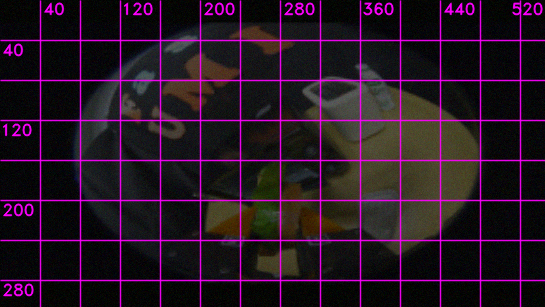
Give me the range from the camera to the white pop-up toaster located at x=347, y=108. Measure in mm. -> 223mm
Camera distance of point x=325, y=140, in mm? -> 204mm
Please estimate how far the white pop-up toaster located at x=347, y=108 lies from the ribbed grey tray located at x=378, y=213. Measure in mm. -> 231mm
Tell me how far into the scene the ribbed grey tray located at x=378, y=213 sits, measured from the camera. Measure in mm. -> 184mm
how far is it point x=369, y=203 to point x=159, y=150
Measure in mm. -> 1239mm
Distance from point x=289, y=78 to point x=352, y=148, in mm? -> 440mm
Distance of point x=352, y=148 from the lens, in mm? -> 299mm
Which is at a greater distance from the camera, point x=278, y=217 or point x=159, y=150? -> point x=159, y=150
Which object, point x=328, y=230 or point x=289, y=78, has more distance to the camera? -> point x=289, y=78
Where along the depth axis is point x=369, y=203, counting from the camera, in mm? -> 206mm
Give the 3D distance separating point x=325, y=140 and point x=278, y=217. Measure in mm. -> 157mm
